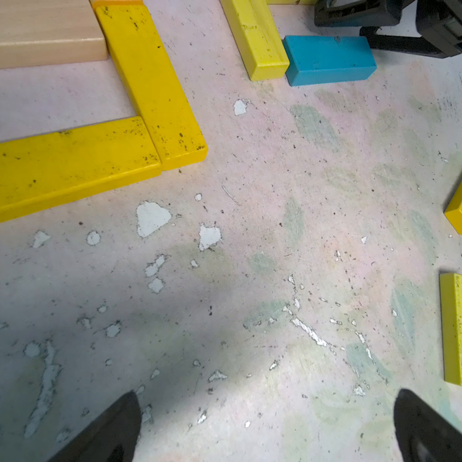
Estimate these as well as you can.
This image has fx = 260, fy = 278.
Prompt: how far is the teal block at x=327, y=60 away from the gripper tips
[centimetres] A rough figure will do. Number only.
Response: 22

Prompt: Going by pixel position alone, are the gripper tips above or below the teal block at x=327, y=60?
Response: below

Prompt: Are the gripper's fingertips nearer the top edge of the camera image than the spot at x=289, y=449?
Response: yes

